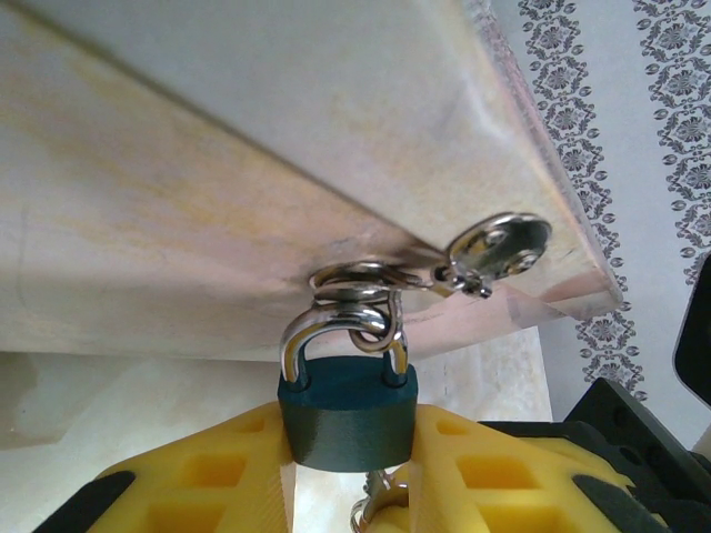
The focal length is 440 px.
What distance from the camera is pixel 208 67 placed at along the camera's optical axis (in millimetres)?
41

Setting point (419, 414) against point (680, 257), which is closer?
point (419, 414)

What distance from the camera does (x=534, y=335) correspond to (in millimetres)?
553

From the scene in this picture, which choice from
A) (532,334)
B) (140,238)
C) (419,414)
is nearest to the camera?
(140,238)

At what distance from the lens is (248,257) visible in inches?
2.84

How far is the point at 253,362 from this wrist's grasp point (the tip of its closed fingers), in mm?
81

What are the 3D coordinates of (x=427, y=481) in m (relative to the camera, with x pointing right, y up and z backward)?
(0.013, -0.034, -0.070)

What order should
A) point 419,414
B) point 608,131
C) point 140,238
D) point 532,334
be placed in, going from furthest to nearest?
point 608,131, point 532,334, point 419,414, point 140,238

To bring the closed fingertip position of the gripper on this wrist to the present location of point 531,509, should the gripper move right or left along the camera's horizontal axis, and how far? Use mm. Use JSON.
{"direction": "right", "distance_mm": 24}

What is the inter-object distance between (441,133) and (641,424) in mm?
130

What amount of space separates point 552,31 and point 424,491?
718 millimetres

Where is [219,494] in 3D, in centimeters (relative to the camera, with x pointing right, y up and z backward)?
(-1.8, -3.1, -5.9)

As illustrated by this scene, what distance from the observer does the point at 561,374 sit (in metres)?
0.617

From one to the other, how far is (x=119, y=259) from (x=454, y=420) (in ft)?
0.215

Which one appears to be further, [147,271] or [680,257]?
[680,257]

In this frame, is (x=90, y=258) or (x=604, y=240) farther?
(x=604, y=240)

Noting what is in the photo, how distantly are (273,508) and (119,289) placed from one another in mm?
46

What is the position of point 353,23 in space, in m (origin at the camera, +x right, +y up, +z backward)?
(0.001, 0.022, -0.039)

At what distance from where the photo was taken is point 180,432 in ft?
0.450

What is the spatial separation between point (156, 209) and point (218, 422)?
11.1 cm

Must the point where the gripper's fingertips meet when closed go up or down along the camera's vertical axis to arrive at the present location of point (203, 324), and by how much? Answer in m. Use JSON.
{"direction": "up", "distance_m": 0.022}

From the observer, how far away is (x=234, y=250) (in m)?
0.069

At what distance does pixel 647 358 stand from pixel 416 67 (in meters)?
0.660

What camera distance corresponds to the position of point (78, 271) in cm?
7.1

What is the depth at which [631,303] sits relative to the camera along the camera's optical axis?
22.51 inches

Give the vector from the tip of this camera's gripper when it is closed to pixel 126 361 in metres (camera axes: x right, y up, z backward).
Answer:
(-0.066, 0.008, -0.033)

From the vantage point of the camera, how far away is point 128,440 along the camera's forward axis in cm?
12.4
